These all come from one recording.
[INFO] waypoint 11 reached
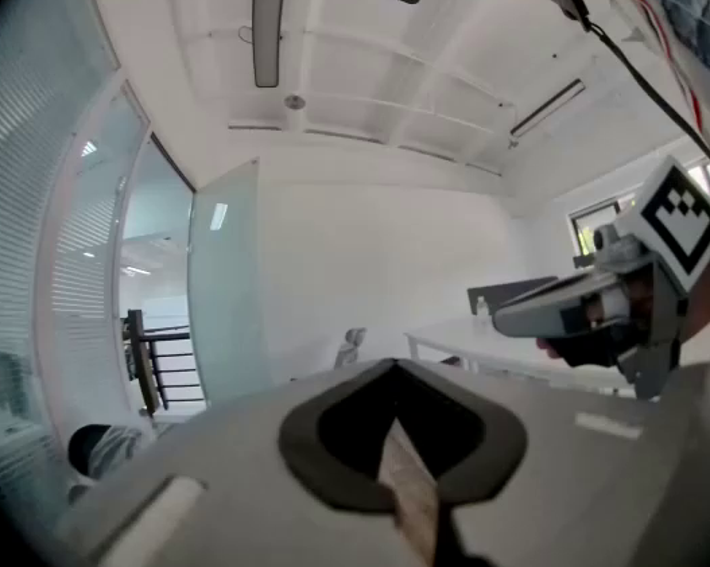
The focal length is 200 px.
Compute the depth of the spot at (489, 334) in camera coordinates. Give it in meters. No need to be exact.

approximately 1.0 metres

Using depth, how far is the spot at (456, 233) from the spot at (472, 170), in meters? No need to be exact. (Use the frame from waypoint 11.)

approximately 1.6 metres

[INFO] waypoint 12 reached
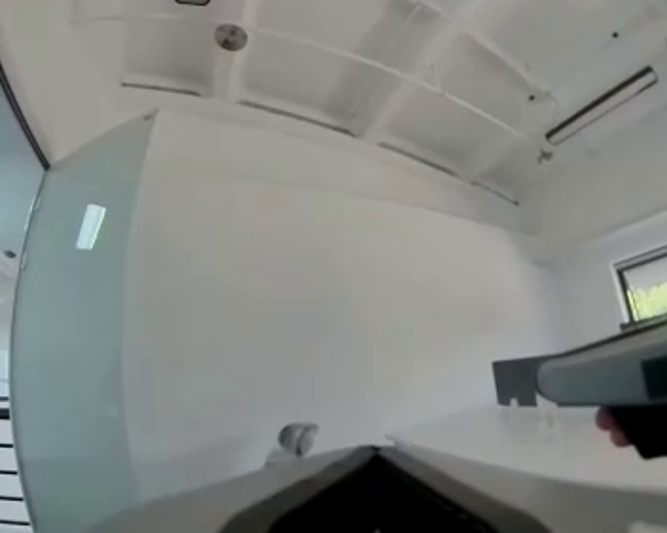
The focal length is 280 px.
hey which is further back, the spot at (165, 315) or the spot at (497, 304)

the spot at (497, 304)

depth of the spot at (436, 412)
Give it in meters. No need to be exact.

approximately 1.8 metres

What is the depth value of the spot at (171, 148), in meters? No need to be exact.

approximately 1.9 metres

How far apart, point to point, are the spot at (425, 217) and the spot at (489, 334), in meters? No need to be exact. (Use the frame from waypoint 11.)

approximately 1.8 metres

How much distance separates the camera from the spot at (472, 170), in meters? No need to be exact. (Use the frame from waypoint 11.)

approximately 2.9 metres

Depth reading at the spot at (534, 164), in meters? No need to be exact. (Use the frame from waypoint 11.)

approximately 2.3 metres

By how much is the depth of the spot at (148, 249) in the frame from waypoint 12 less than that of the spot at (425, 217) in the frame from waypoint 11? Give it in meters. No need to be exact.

0.8 metres

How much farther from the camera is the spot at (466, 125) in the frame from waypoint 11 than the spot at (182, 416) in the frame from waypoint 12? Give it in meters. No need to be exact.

0.8 metres

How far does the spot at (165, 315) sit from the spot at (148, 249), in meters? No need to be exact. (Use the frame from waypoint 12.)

approximately 0.4 metres

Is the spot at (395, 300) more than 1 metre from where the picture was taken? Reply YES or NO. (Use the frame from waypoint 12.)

YES

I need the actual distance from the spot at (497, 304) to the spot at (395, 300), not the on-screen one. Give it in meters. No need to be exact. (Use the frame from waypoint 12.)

approximately 1.2 metres

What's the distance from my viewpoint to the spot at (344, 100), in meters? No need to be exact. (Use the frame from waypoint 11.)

approximately 1.9 metres

